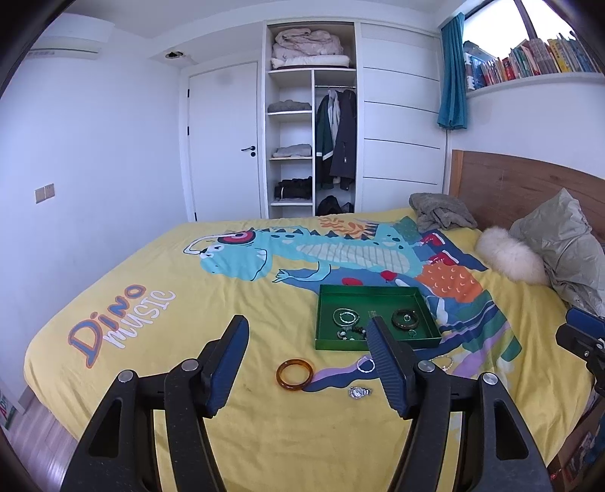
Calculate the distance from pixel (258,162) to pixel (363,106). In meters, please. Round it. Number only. 1.2
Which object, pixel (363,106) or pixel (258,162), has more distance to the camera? pixel (258,162)
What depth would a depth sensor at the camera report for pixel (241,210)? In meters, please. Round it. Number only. 2.4
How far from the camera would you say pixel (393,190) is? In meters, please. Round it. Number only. 1.7
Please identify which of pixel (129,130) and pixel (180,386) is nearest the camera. pixel (180,386)
